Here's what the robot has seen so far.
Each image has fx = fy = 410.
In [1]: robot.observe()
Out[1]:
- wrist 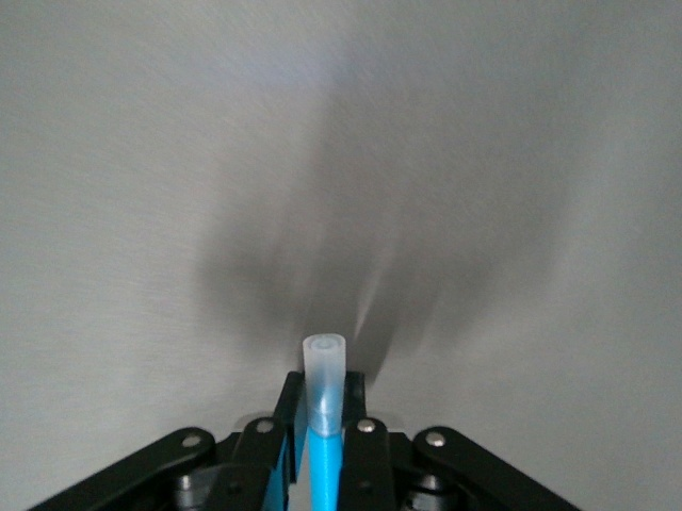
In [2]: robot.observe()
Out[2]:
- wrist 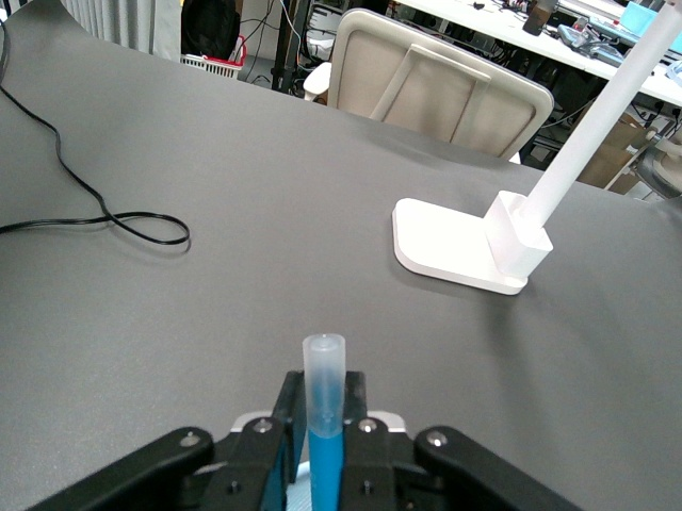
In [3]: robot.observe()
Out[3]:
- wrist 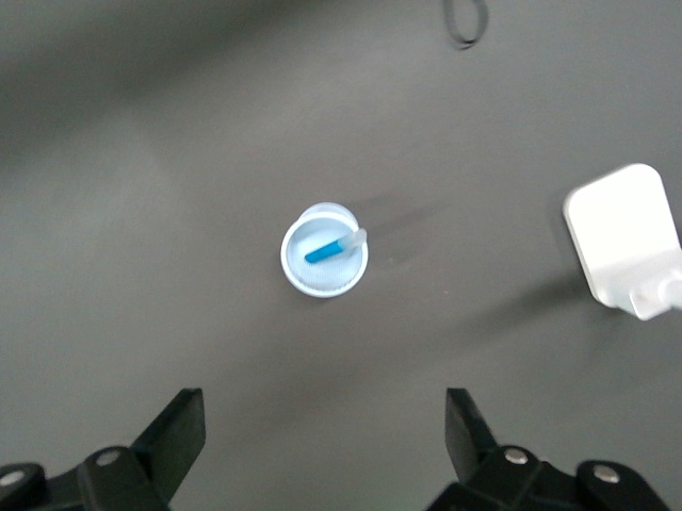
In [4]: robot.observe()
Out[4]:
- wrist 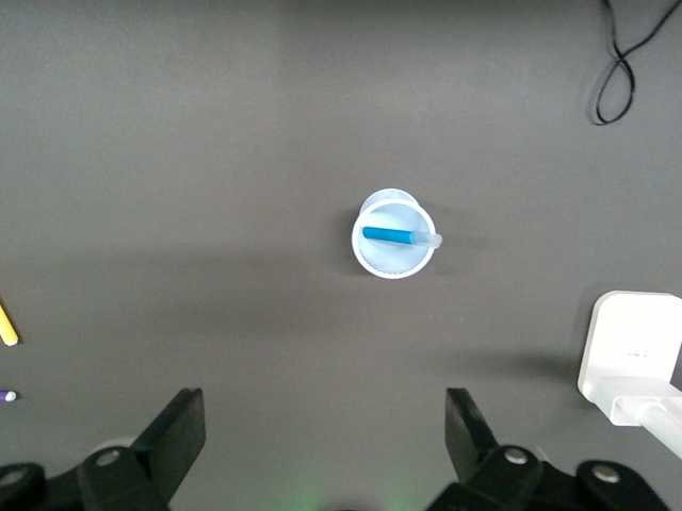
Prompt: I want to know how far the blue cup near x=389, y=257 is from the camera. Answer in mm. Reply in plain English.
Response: The blue cup near x=389, y=257 lies at roughly 512 millimeters from the camera.

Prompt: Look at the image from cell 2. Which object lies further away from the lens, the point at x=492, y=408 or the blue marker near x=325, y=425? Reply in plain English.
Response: Comparing how far the point at x=492, y=408 and the blue marker near x=325, y=425 are from the camera, the farther is the point at x=492, y=408.

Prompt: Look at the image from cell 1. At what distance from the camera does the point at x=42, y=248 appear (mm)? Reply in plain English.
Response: The point at x=42, y=248 has a depth from the camera of 140 millimeters.

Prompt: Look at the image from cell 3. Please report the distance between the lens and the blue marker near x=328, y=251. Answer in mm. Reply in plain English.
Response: The camera is separated from the blue marker near x=328, y=251 by 467 millimeters.

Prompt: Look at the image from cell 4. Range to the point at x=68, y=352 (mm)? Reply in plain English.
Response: Looking through the camera, the point at x=68, y=352 is about 617 millimeters away.

